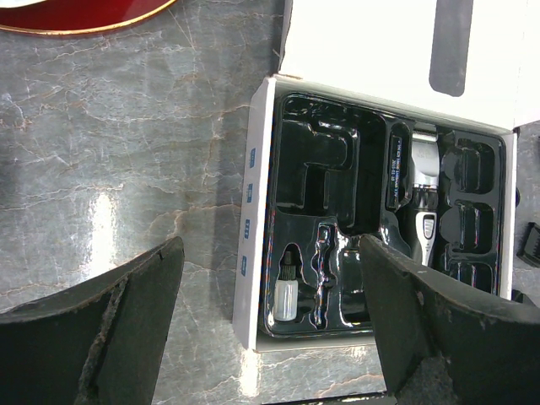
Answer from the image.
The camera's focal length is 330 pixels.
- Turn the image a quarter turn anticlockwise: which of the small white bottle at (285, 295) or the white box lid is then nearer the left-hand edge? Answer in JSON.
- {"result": "the white box lid"}
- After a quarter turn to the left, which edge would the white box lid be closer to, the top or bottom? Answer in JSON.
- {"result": "top"}
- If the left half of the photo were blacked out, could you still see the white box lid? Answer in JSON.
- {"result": "yes"}
